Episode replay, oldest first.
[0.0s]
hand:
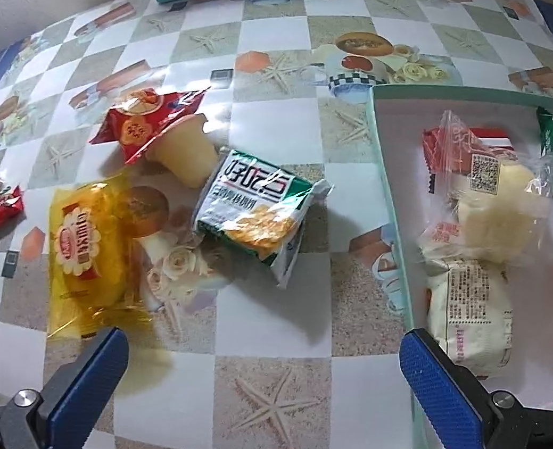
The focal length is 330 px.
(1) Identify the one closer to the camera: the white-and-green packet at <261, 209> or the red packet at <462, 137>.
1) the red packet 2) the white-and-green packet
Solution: 1
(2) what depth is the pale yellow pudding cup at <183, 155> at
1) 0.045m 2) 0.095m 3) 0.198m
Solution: 3
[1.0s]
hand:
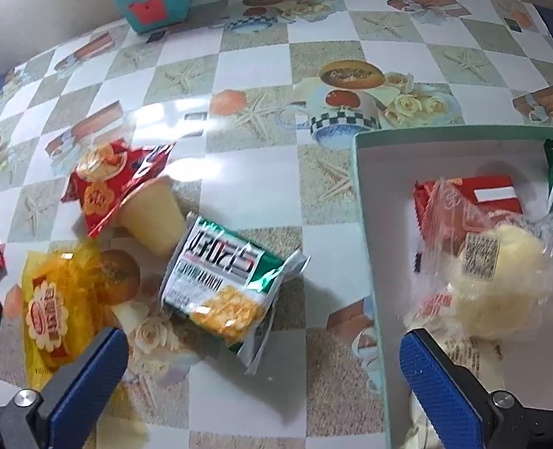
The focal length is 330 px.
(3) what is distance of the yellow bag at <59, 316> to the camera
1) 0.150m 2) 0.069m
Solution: 1
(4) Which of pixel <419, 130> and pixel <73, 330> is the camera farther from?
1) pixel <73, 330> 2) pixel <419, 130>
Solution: 2
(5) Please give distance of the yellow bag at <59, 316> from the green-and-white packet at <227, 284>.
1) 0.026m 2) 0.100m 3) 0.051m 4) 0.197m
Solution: 2
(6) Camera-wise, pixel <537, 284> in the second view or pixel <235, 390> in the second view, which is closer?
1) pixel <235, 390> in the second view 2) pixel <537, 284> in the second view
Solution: 2
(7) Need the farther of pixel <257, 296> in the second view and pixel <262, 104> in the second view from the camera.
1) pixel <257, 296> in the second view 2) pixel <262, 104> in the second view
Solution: 2
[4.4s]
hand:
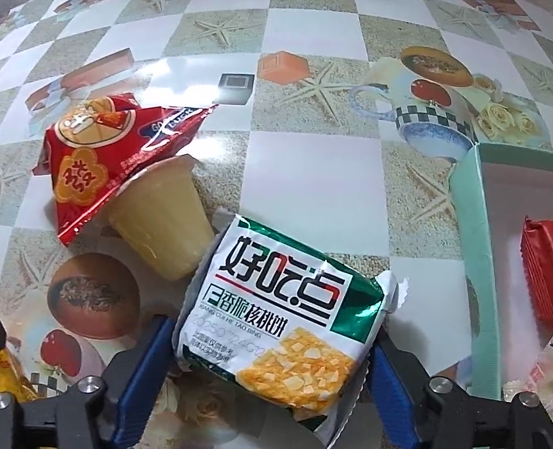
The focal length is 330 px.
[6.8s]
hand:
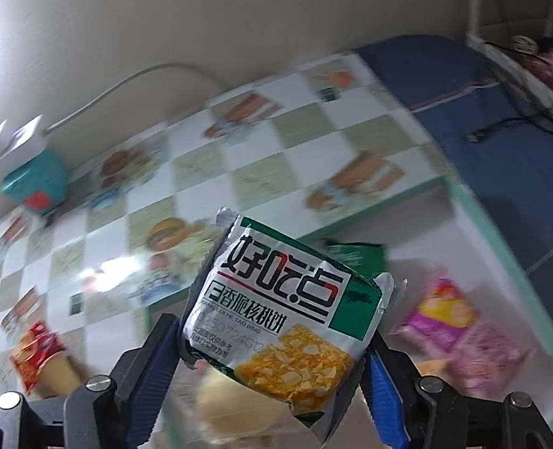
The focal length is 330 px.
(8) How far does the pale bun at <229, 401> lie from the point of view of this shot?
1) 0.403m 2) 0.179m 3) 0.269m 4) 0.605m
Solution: 2
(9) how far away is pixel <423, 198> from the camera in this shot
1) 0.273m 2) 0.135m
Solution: 1
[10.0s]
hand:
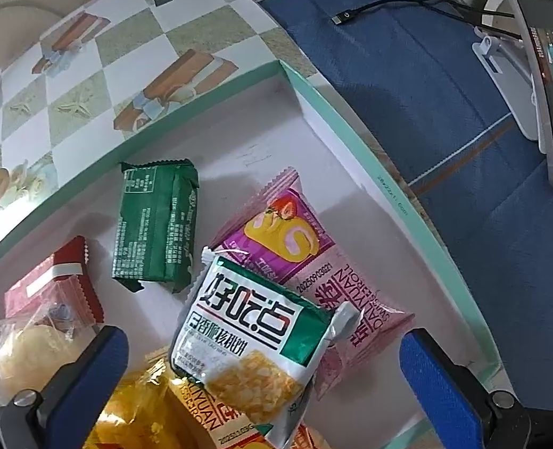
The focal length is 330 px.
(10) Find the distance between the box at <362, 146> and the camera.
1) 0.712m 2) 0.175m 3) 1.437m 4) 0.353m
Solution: 2
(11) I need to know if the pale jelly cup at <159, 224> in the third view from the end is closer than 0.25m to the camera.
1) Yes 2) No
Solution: 1
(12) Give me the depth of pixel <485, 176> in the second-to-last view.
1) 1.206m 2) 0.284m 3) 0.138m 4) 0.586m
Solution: 2
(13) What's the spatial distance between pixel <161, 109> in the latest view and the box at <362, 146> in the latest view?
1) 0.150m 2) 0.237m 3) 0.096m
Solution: 1
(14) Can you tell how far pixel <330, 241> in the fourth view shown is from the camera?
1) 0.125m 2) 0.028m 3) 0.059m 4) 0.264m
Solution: 4
